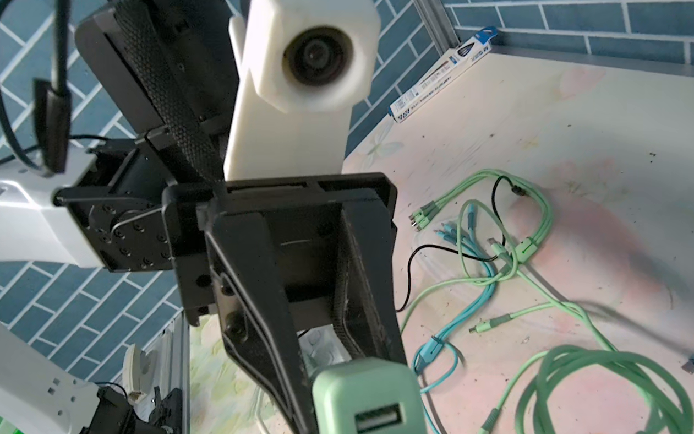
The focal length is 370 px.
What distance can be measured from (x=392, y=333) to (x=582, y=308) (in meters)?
0.234

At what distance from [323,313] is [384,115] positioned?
60.5cm

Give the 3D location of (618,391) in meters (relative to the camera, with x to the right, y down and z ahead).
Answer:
(0.192, 0.115, 0.237)

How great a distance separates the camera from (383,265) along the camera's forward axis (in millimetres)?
134

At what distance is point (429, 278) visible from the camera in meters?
0.411

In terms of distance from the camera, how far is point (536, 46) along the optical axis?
0.574 m

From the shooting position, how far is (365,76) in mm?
109

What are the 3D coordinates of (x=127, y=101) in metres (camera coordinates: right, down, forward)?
(-0.098, -0.047, 0.184)

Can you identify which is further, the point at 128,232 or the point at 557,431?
the point at 557,431

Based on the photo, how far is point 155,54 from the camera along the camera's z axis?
0.534ft

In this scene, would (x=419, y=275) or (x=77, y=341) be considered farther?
(x=77, y=341)

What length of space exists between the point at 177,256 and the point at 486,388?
0.267m

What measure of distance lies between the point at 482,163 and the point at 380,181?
35.3 centimetres

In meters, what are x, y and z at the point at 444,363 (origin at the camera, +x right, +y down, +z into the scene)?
(0.094, 0.130, 0.334)

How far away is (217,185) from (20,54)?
62.3 cm

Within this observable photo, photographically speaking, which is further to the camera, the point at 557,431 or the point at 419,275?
the point at 419,275

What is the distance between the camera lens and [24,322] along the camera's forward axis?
70.2 centimetres

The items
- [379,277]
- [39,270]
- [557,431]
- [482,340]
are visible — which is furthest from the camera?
[39,270]

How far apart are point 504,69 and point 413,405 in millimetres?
571

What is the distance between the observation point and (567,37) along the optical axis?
0.509m

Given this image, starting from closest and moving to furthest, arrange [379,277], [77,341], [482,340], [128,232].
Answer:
1. [379,277]
2. [128,232]
3. [482,340]
4. [77,341]

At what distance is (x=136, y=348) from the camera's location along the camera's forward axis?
28.02 inches

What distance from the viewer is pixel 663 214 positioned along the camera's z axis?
0.291m
